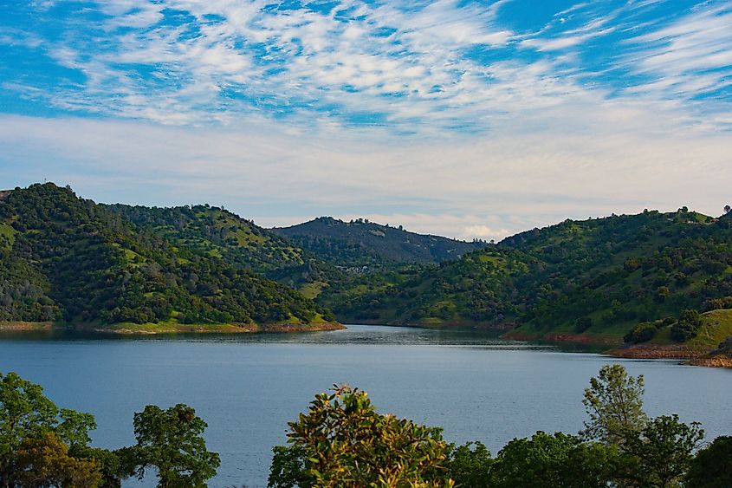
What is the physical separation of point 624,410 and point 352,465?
48.7m

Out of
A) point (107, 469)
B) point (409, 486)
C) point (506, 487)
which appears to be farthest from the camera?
point (107, 469)

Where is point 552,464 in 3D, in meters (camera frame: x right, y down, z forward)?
(11.77, 13.91, 51.19)

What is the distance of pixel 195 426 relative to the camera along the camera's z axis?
199ft

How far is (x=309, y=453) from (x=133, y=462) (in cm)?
3816

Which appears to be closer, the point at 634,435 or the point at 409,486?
the point at 409,486

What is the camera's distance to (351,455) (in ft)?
77.1

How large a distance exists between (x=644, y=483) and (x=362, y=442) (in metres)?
32.1

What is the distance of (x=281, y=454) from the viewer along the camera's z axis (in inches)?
2280

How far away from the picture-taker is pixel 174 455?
58688mm

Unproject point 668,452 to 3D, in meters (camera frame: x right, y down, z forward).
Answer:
(18.17, 12.49, 48.66)

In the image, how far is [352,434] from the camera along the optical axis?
23953 millimetres

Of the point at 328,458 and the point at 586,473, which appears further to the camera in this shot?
the point at 586,473

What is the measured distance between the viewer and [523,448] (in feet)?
172

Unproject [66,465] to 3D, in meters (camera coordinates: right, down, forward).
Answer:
(-20.30, 14.96, 54.84)

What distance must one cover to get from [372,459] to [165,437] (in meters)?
39.4

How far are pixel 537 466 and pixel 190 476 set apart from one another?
2518 centimetres

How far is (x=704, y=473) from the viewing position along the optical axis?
148ft

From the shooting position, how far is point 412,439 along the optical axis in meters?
23.8

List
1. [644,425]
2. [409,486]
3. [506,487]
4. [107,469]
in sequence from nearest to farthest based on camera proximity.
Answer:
[409,486], [506,487], [107,469], [644,425]

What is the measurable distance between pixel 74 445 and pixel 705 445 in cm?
5842

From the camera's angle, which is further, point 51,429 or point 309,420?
point 51,429

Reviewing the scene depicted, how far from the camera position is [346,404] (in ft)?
78.0
